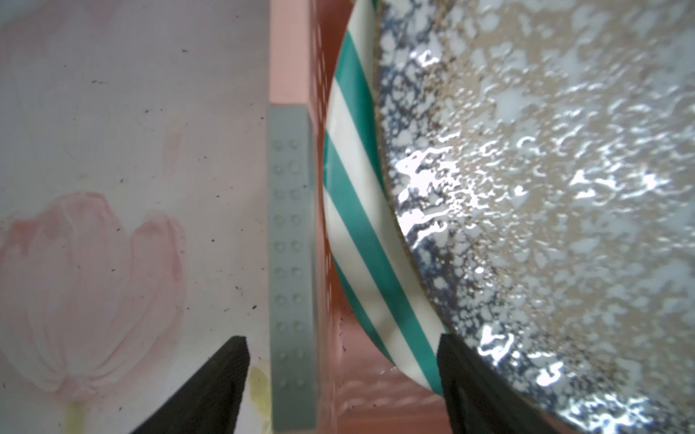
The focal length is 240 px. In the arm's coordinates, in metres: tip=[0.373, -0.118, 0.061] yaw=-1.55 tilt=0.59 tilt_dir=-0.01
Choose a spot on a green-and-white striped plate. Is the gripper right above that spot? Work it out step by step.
Green-and-white striped plate: pixel (399, 320)
Spot straight below the gripper: (341, 313)
Gap right in the picture ≈ 0.026 m
Gap up in the picture ≈ 0.004 m
Picture right, in the arm's axes = (cos(yaw), sin(yaw)) = (cos(-1.55), sin(-1.55)) = (0.021, -1.000)
Picture up, in the arm's axes = (-sin(yaw), cos(yaw)) = (1.000, 0.021)
Move = gap right · picture right + gap up · picture up = 0.026 · (0.021, -1.000) + 0.004 · (1.000, 0.021) = (0.005, -0.026) m
Target = tip + move = (0.373, -0.118) + (0.005, -0.026) = (0.378, -0.144) m
Distance to move = √(0.005² + (-0.026)²) = 0.026 m
Lined up (within 0.02 m)? 0.026 ≥ 0.02, so no
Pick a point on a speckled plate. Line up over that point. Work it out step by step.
Speckled plate: pixel (536, 98)
Spot straight below the gripper: (341, 313)
Gap right in the picture ≈ 0.072 m
Gap up in the picture ≈ 0.089 m
Picture right, in the arm's axes = (cos(yaw), sin(yaw)) = (cos(-1.55), sin(-1.55)) = (0.021, -1.000)
Picture up, in the arm's axes = (-sin(yaw), cos(yaw)) = (1.000, 0.021)
Move = gap right · picture right + gap up · picture up = 0.072 · (0.021, -1.000) + 0.089 · (1.000, 0.021) = (0.091, -0.070) m
Target = tip + move = (0.373, -0.118) + (0.091, -0.070) = (0.464, -0.188) m
Distance to move = √(0.091² + (-0.070)²) = 0.115 m
Lined up to begin with (within 0.02 m)? 0.115 ≥ 0.02, so no
